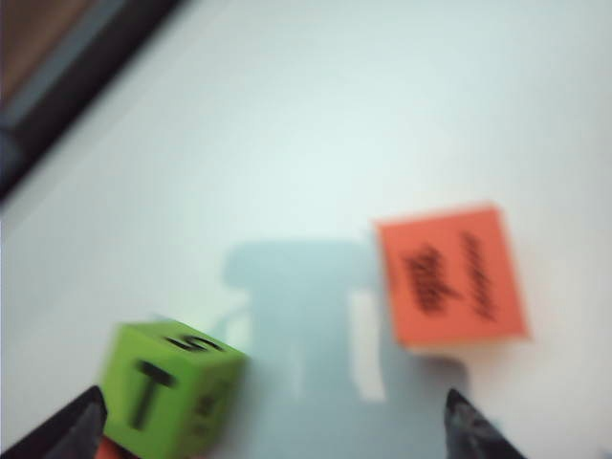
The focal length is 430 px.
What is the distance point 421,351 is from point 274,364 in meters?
0.080

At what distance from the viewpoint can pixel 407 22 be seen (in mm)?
246

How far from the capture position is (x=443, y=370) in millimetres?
216

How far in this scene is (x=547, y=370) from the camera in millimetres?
204

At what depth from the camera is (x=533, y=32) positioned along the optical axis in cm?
22.7

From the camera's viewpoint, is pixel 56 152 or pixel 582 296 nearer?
pixel 582 296

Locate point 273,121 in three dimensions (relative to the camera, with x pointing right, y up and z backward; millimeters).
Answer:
(-25, 66, -262)

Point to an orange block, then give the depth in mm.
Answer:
[449, 277], 174 mm

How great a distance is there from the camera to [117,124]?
294 millimetres

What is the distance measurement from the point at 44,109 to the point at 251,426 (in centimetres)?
26.3

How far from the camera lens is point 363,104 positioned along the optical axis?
0.247 m

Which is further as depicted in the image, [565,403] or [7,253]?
[7,253]

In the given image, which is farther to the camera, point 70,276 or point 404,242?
point 70,276

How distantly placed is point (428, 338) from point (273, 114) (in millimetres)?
161

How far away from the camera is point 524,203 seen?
0.712 ft

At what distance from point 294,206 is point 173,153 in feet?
0.295

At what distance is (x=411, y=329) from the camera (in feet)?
0.575

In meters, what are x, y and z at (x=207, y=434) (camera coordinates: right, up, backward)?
(-0.056, -0.107, -0.229)
